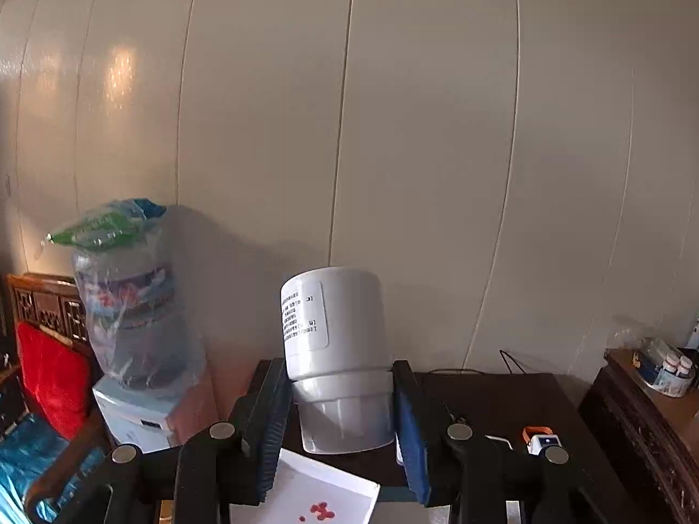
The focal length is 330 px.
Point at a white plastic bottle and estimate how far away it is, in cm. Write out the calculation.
Position in the image: (335, 328)
Edges: (324, 268), (352, 453)
Size in the image = sqrt((352 - 324)^2 + (453 - 268)^2) = 187 px
True size: about 5.7 cm
Depth = focal length * true size / size in the image = 330 * 5.7 / 187 = 10.1 cm
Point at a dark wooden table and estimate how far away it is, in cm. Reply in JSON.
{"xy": [498, 402], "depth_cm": 73.7}
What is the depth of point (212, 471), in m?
0.06
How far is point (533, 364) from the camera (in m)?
0.86
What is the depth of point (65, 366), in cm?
78.6
